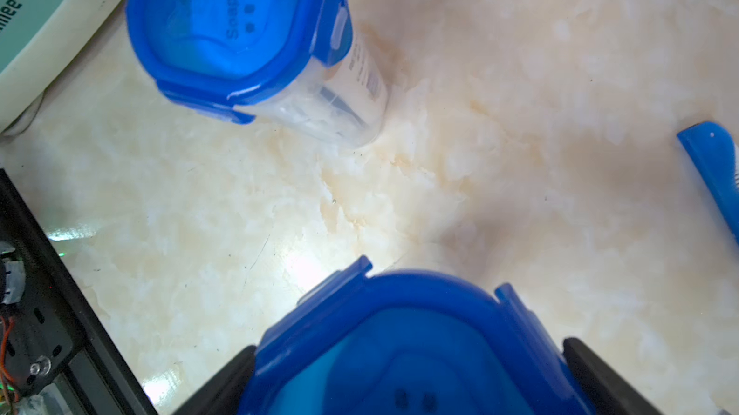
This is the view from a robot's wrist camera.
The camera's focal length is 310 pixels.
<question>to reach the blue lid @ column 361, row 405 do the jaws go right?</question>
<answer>no</answer>
